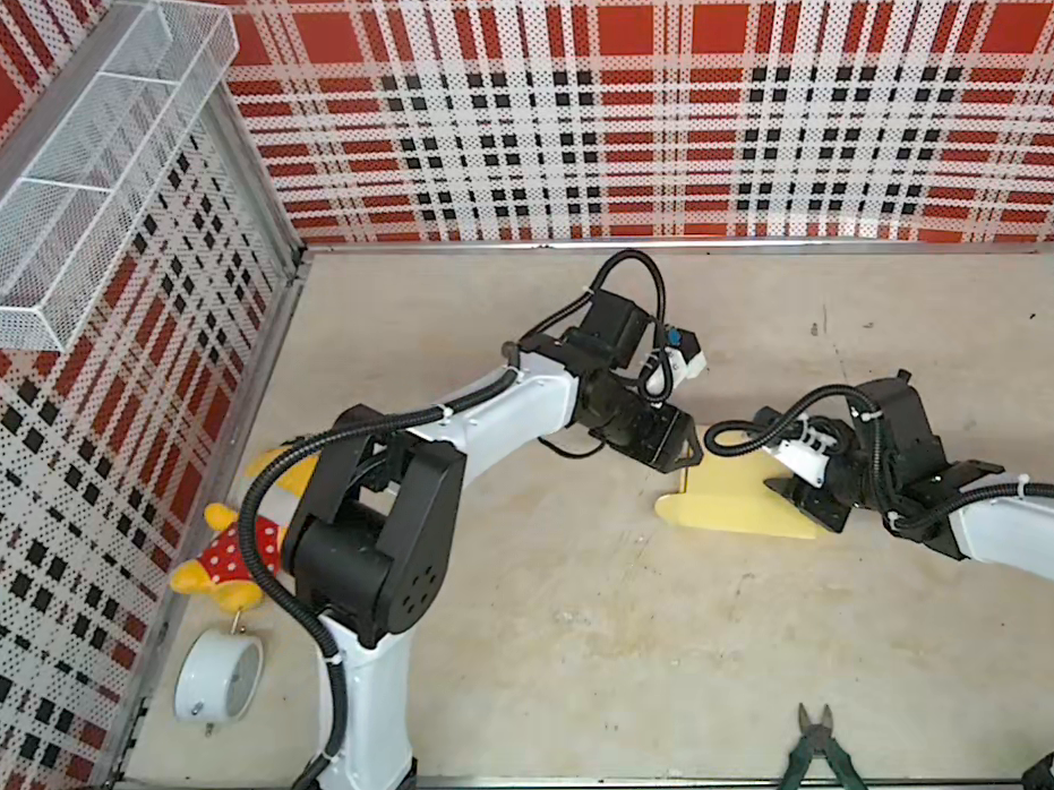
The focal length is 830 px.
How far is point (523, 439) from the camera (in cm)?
66.1
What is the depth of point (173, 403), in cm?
98.8
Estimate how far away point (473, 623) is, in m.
0.888
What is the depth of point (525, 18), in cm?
99.5
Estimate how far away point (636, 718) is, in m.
0.827
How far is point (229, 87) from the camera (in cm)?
105.6
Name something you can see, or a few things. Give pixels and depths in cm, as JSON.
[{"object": "white alarm clock", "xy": [220, 676], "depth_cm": 77.8}, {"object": "green handled pliers", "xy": [815, 737], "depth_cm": 80.3}, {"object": "white wire mesh basket", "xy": [95, 171], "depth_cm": 78.1}]
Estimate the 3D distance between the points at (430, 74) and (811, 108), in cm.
50.0
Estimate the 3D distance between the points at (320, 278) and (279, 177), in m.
0.154
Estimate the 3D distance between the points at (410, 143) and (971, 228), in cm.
83.3
